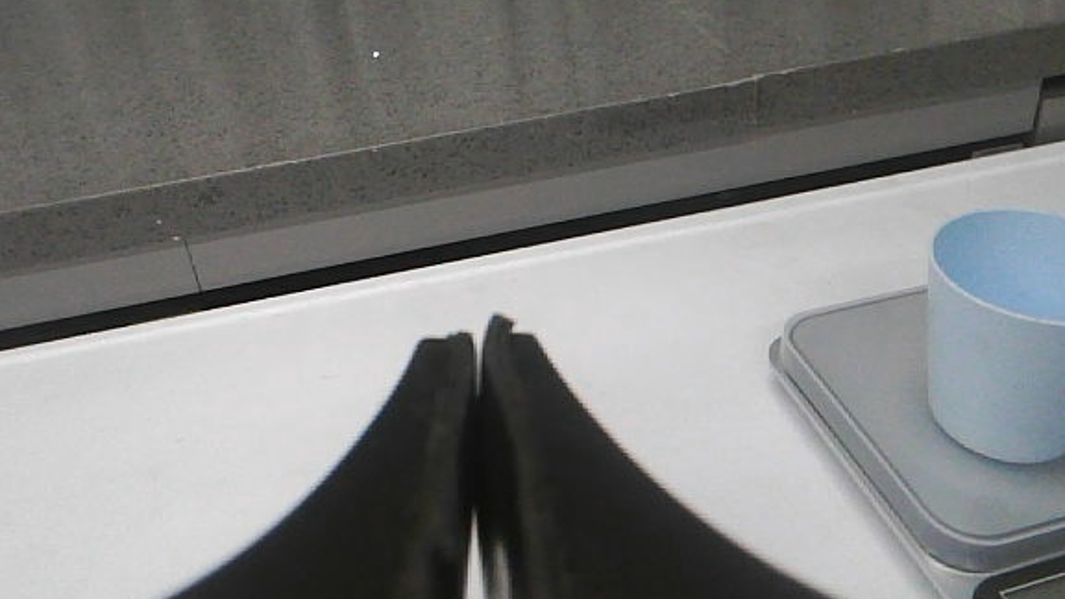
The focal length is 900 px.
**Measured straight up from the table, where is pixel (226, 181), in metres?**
0.088 m

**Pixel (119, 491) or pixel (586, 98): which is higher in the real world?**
pixel (586, 98)

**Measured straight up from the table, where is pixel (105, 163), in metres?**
0.093 m

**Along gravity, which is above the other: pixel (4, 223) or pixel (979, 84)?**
pixel (4, 223)

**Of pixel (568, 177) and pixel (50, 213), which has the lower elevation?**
pixel (568, 177)

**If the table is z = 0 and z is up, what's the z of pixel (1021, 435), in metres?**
0.057 m

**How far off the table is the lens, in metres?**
0.340 m

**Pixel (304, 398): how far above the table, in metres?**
0.000 m

